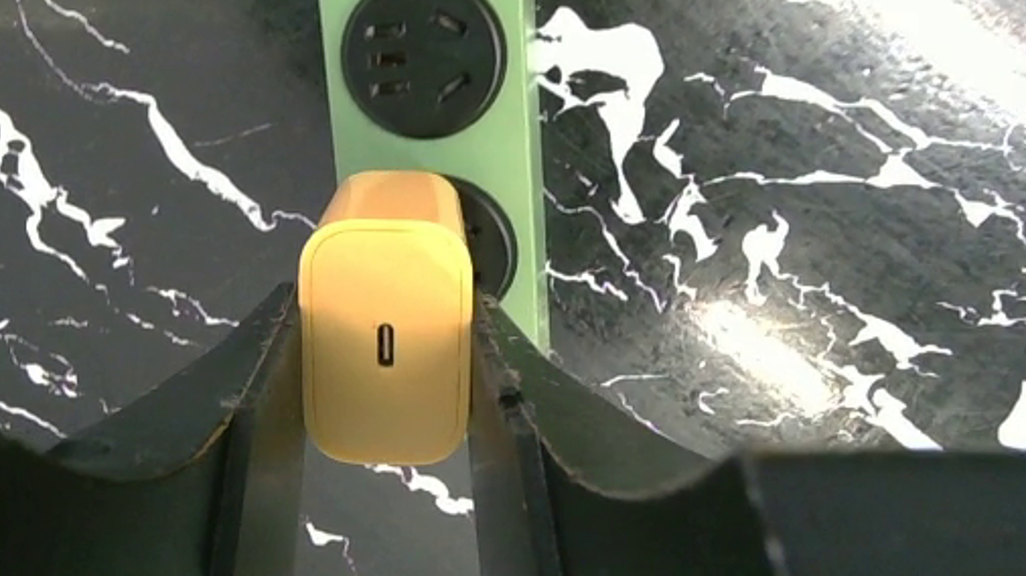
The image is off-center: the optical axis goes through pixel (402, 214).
Give me the signed offset of the yellow cube adapter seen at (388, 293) from the camera along each of the axes x right, y down, z forward, in centimeters.

[-0.2, 1.2, 12.6]

